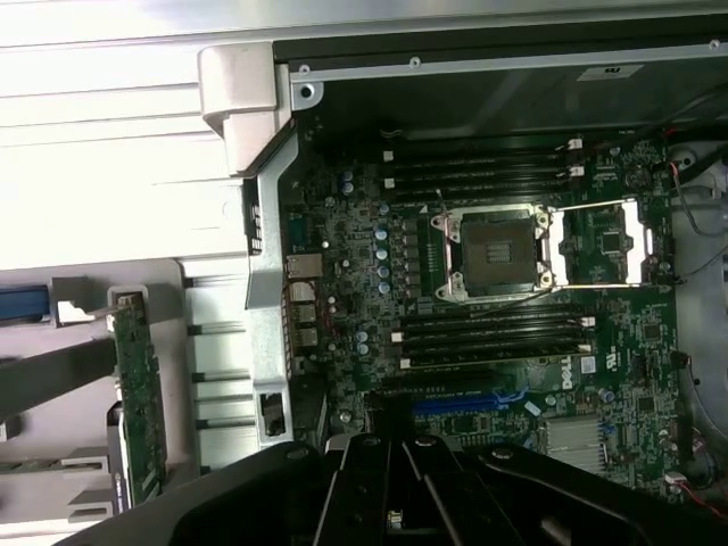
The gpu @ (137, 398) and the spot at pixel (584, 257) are 13.8in apart.
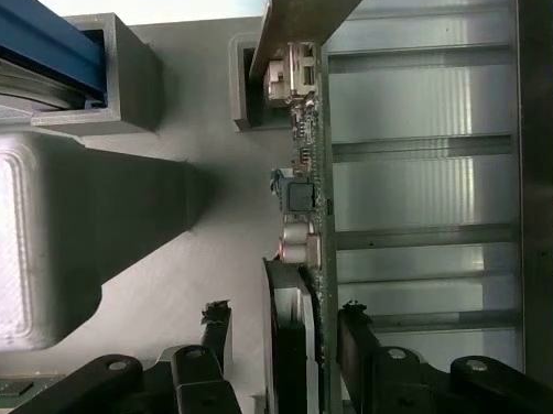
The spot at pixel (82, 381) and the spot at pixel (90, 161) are 2.0in apart.
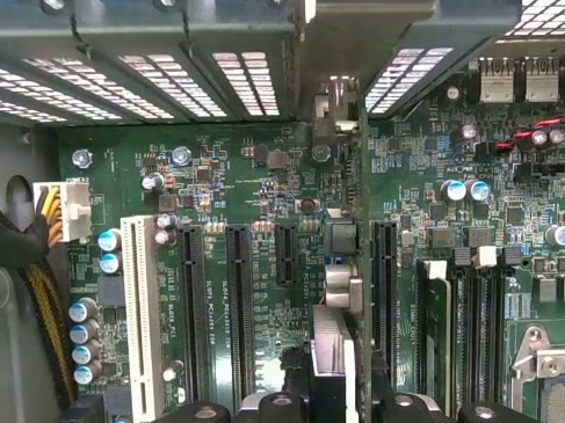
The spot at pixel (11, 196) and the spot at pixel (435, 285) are 6.6in apart.
